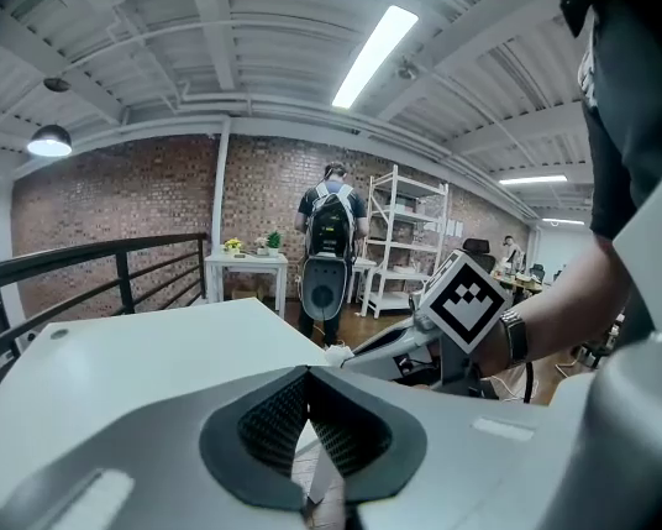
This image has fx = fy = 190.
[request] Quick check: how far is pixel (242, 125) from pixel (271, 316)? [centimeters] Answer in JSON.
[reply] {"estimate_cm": 269.0}
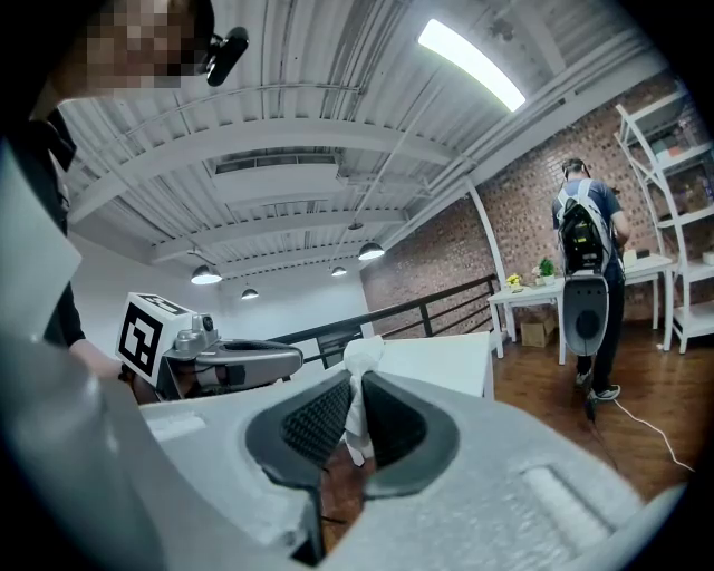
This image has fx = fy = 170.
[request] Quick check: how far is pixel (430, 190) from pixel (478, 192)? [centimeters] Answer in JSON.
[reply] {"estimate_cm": 80.4}
